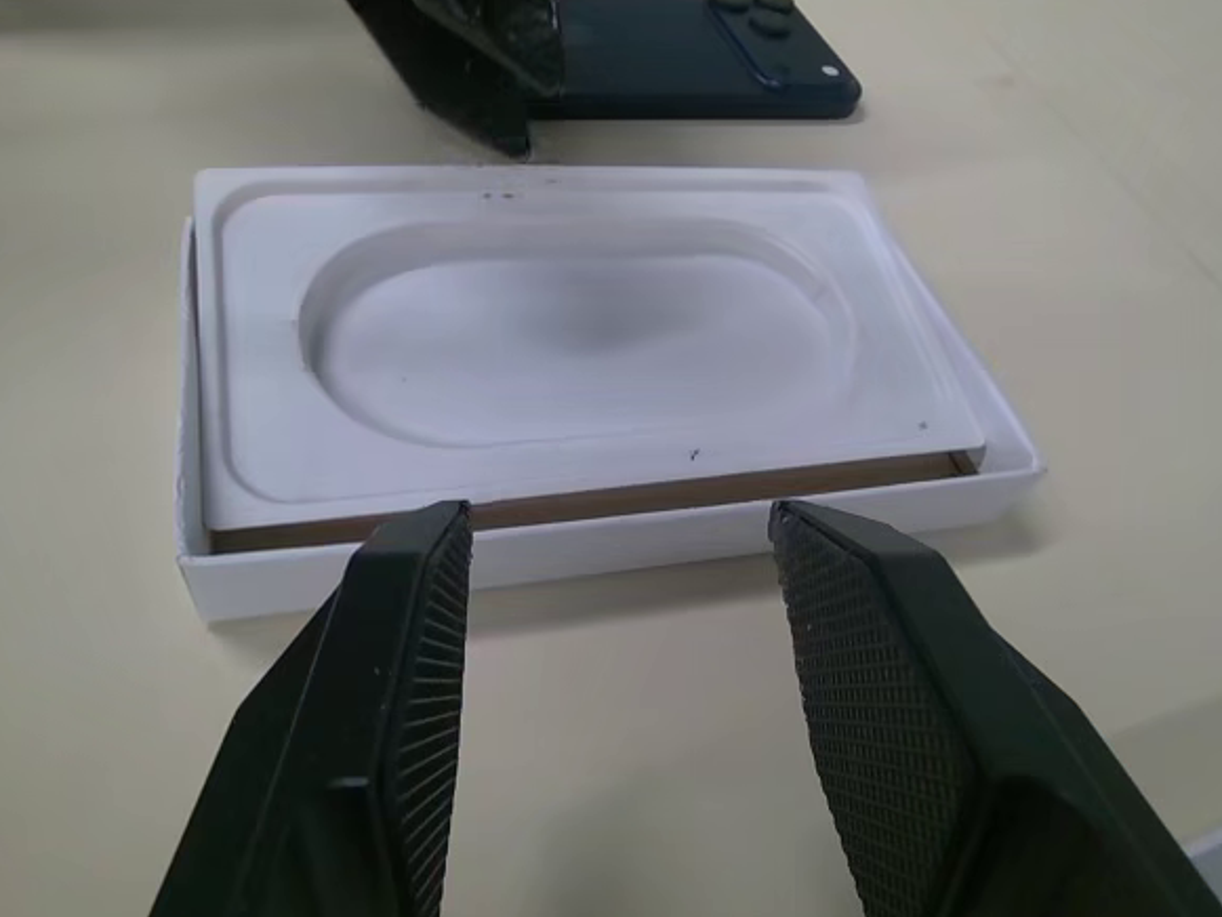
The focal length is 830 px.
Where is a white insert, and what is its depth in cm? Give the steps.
Pixel: (560, 356)
Opposite edges: (200, 351), (927, 323)
Apparent size = √((927 − 200)² + (351 − 323)²) = 728 px
Physical size ≈ 16.6 cm
Depth = focal length × physical size / apparent size = 830 × 16.6 / 728 = 18.9 cm
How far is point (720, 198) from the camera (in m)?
0.218
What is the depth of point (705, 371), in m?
0.189
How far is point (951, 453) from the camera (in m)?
0.182
